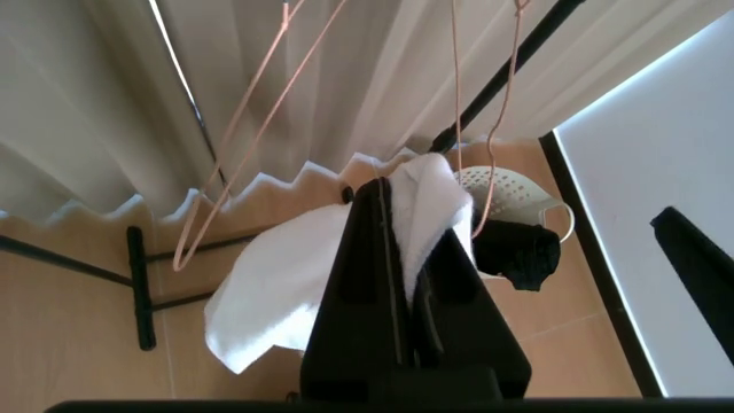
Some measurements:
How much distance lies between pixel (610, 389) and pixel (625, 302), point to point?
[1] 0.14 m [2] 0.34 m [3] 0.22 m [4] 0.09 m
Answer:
2
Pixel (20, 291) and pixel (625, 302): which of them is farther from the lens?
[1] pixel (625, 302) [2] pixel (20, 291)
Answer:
1
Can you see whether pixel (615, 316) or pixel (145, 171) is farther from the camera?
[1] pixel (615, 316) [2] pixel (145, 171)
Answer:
1
